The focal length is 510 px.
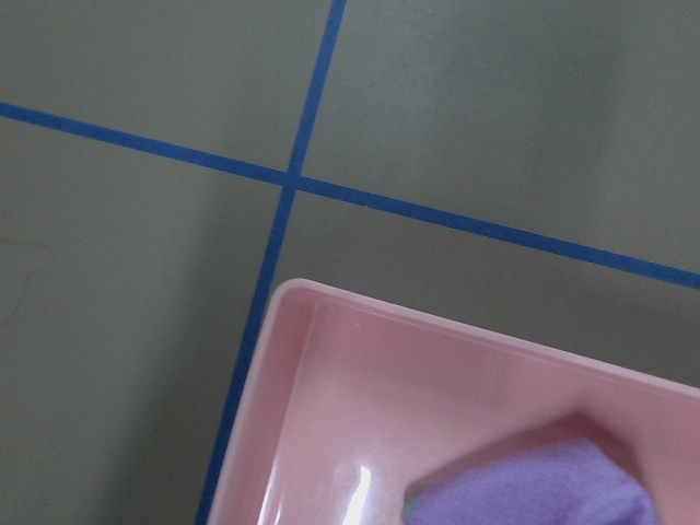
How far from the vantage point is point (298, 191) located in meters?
0.36

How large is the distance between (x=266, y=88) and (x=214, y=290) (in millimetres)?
150

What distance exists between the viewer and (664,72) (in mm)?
353

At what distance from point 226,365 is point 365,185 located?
160mm

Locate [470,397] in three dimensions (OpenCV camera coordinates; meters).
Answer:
(0.080, 0.092, 0.340)

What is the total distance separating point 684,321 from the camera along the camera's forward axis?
1.119ft

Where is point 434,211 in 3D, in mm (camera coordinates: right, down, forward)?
(58, -34, 354)

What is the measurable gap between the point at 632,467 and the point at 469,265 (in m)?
0.17

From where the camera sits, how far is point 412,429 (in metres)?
0.34

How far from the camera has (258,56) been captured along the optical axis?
366 millimetres

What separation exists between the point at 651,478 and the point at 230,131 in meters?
0.37

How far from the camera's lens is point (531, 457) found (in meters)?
0.33

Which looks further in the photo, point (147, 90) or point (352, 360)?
point (147, 90)

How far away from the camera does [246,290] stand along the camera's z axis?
35.6cm

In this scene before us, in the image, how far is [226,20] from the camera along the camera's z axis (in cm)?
36.9

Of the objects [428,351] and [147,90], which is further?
[147,90]

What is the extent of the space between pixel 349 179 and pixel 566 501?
25.3 cm

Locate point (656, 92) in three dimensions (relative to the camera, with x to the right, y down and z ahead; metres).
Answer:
(0.213, -0.118, 0.352)

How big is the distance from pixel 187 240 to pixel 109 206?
0.206 ft

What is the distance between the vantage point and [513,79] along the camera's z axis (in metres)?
0.36

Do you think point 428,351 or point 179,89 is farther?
point 179,89
